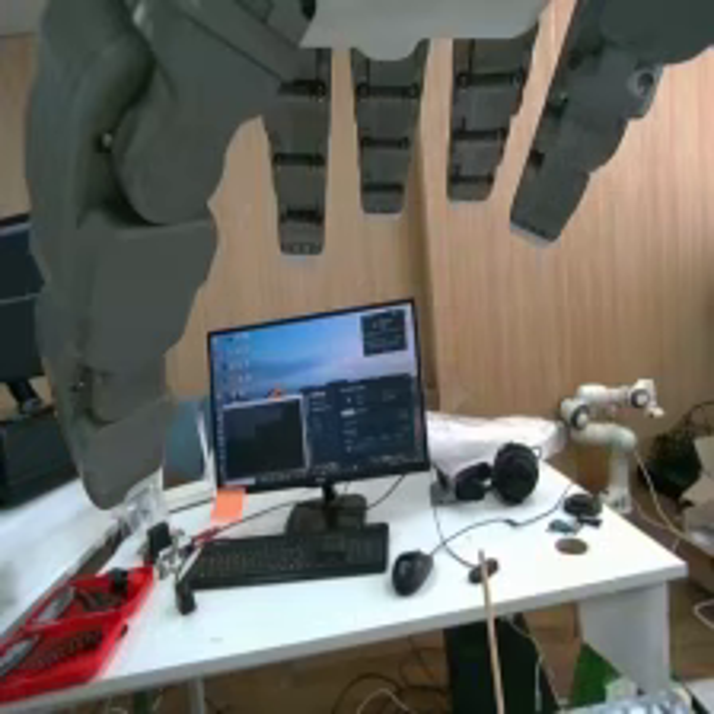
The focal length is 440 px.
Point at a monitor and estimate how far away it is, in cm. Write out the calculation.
Pixel: (329, 400)
Endpoints: (215, 417), (421, 398)
Size in the image = √((421 − 215)² + (417 − 398)²) = 207 px
Actual size ≈ 52.8 cm
Depth = focal length × actual size / size in the image = 440 × 52.8 / 207 = 112.2 cm
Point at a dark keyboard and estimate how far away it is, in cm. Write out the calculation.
Pixel: (361, 553)
Endpoints: (191, 567), (388, 548)
Size in the image = √((388 − 191)² + (567 − 548)²) = 198 px
Actual size ≈ 43.5 cm
Depth = focal length × actual size / size in the image = 440 × 43.5 / 198 = 96.7 cm
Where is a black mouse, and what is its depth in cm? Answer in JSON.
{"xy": [412, 568], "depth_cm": 80.7}
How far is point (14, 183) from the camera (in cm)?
274.2
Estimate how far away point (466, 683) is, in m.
0.982
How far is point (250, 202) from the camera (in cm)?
283.4
